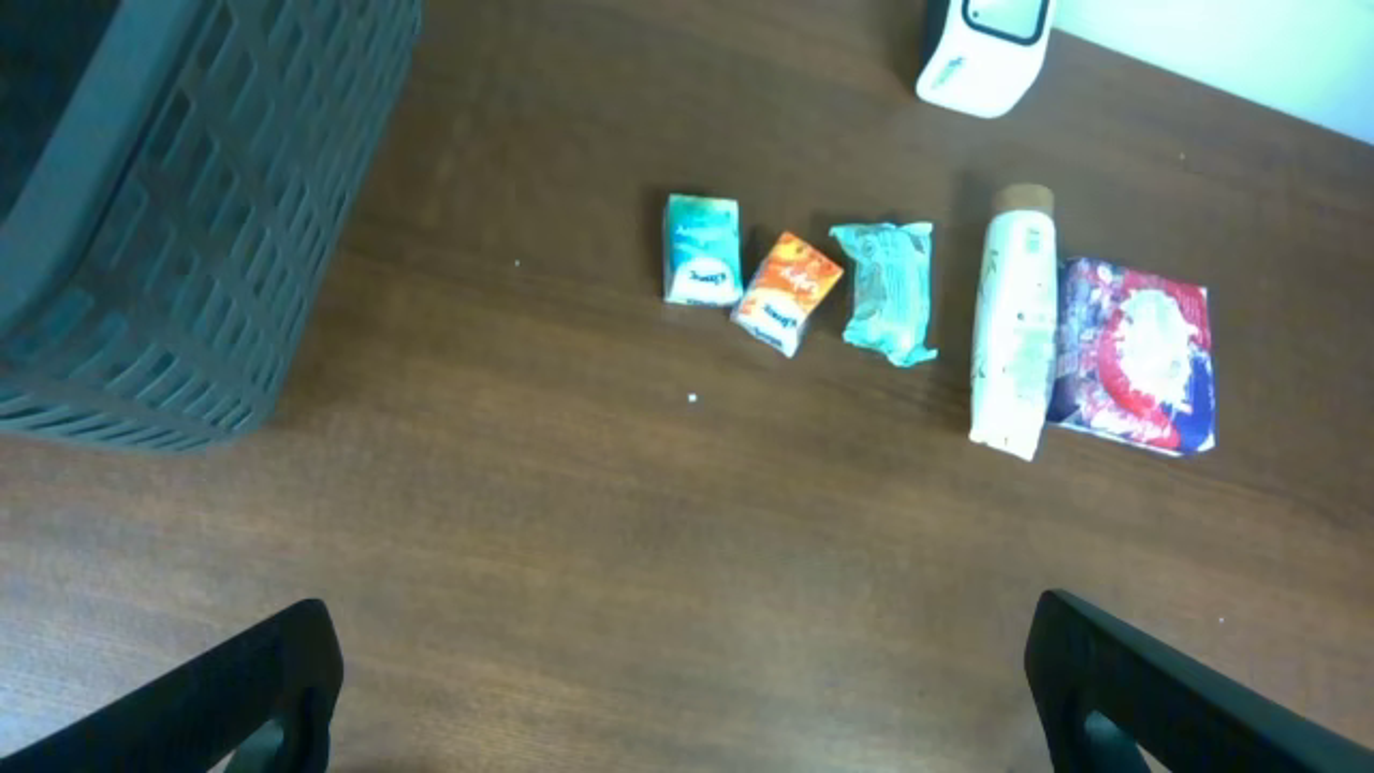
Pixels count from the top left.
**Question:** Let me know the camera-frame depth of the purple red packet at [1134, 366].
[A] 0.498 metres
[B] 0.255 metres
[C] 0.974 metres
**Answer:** A

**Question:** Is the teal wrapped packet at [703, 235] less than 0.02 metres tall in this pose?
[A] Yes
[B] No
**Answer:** B

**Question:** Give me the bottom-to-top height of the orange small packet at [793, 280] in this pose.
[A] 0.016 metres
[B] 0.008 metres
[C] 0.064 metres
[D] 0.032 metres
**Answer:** D

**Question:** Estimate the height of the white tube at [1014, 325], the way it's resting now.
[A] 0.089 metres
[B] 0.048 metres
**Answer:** B

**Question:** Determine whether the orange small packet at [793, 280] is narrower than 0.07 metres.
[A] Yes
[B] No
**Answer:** A

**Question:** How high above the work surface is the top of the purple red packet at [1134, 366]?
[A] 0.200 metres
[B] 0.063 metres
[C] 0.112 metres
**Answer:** B

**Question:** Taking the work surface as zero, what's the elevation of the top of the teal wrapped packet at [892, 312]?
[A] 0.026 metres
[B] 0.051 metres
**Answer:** B

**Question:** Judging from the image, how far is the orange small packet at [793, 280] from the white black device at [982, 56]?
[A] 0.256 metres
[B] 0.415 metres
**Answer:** A

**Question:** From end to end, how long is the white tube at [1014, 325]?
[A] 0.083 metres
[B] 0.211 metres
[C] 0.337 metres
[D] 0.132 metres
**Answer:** B

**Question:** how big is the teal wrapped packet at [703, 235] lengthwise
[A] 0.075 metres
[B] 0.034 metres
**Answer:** A

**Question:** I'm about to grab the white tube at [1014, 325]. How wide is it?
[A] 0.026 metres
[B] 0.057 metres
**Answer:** B

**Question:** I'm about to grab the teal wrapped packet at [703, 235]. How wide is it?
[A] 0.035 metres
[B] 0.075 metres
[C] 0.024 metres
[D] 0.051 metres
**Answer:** D

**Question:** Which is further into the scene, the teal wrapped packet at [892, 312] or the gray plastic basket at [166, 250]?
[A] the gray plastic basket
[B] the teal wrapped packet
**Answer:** B

